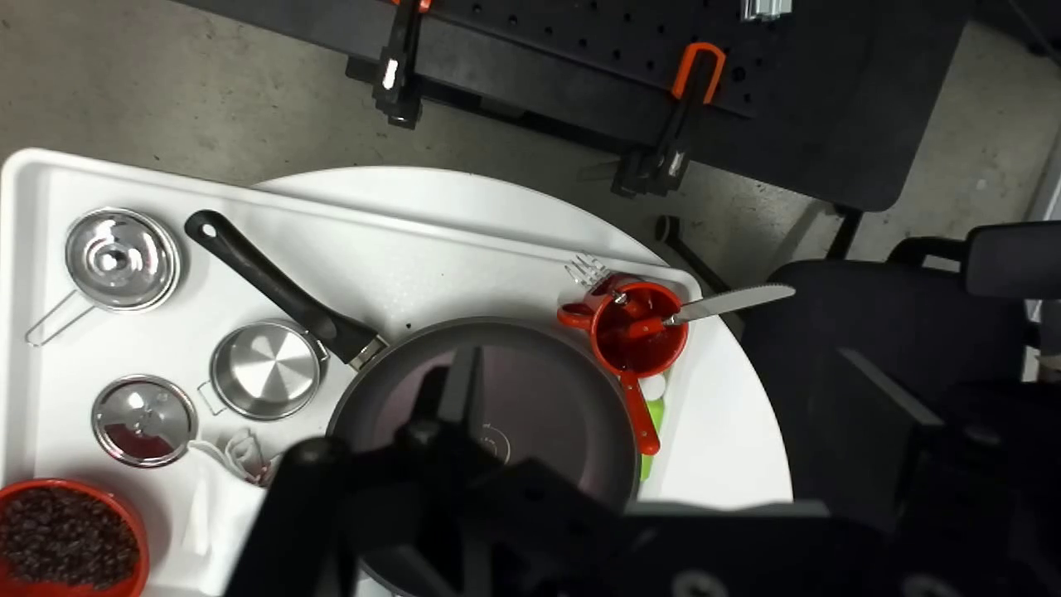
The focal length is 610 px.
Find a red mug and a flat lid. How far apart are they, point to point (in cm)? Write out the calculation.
Red mug: pixel (638, 328), depth ~ 57.5 cm
Flat lid: pixel (144, 420), depth ~ 60.0 cm
Offset in the image plane ~ 49.1 cm
Depth offset = 60.0 - 57.5 = 2.5 cm
Total distance = sqrt(offset in the image plane**2 + depth offset**2) = sqrt(49.1**2 + 2.5**2) = 49.2 cm
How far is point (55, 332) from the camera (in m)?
0.583
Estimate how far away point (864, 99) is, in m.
0.483
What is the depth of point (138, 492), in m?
0.623
